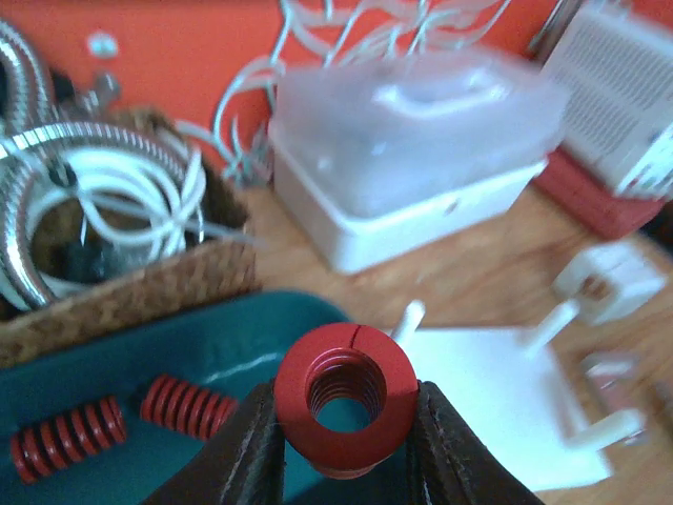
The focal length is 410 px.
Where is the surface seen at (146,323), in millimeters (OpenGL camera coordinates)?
(-124, -42, -258)

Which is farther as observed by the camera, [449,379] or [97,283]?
[449,379]

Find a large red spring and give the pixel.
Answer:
[346,398]

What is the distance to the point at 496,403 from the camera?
302 mm

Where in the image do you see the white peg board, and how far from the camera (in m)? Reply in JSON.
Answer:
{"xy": [494, 411], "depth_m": 0.297}

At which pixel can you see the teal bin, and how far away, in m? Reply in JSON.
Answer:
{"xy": [211, 348], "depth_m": 0.270}

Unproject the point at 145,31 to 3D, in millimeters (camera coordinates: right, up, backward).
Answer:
(-158, 181, -324)

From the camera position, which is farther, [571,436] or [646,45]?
[646,45]

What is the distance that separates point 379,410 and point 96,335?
212mm

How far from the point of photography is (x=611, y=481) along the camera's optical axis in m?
0.29

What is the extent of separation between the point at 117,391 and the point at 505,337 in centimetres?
29.1

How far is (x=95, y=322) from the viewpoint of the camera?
9.11 inches

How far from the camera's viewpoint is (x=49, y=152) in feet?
0.75

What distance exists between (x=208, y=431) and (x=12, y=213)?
0.16 m

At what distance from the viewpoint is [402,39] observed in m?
0.46

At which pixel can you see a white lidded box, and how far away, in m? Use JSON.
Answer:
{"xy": [410, 158], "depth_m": 0.309}

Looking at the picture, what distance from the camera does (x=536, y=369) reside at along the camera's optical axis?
328 mm

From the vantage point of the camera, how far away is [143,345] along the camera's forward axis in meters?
0.24

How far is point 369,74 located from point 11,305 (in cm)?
31.2

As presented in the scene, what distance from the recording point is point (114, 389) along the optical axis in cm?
24.8
